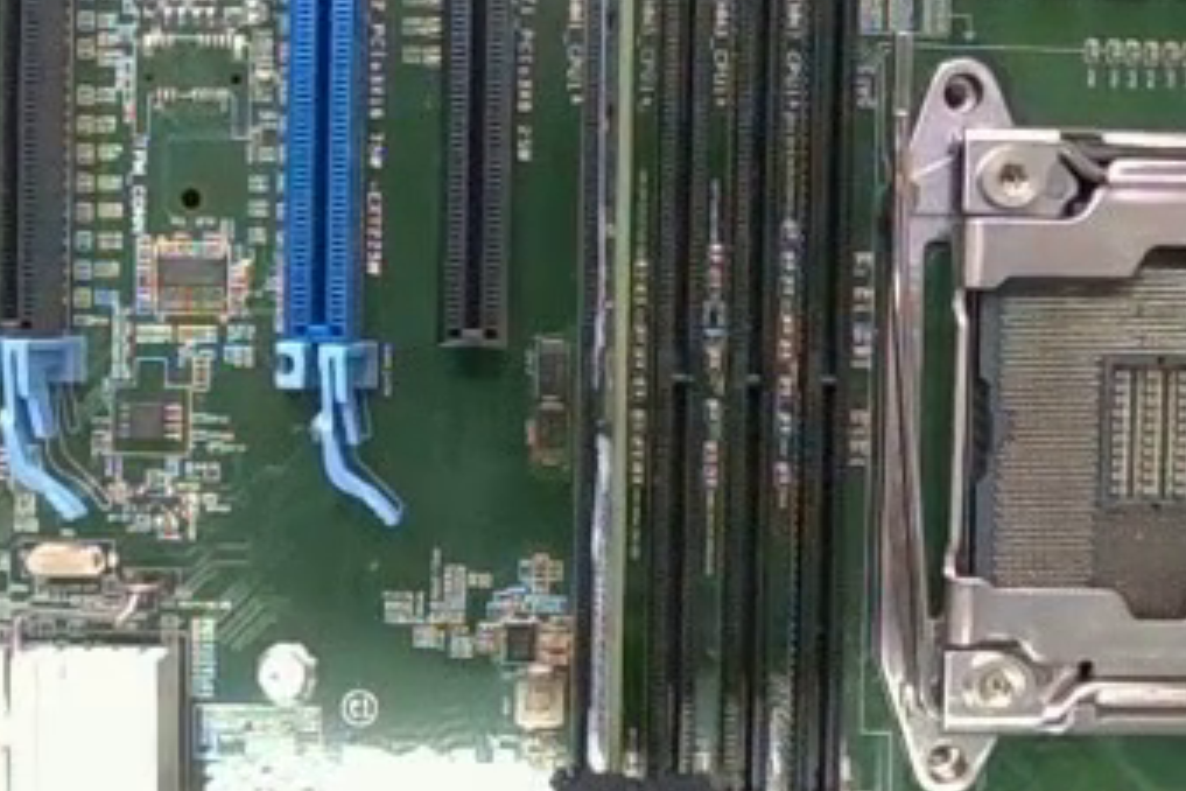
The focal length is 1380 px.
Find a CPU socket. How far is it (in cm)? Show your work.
Location: (1170, 425)
Edge pixels: (1170, 134), (1170, 733)
Size in the image = 733 - 134 = 599 px
Physical size ≈ 8.3 cm
Depth = focal length * physical size / size in the image = 1380 * 8.3 / 599 = 19.1 cm
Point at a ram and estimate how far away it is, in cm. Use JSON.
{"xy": [610, 236], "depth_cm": 18.8}
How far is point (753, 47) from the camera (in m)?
0.189
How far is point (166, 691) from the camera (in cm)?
18.7
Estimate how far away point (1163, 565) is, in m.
0.190
